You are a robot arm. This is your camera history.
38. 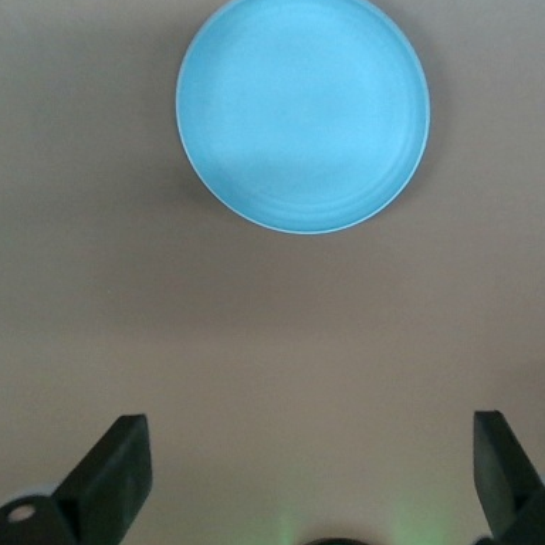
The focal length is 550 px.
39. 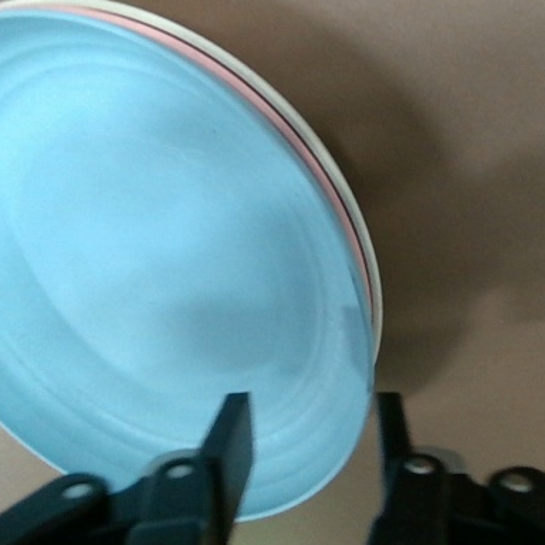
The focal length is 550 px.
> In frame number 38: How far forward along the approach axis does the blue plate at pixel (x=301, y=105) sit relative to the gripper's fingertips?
about 30.0 cm
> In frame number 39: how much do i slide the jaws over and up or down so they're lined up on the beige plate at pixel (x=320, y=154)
right 0.2 cm, up 7.9 cm
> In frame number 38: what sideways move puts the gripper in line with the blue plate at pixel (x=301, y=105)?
left 2.6 cm
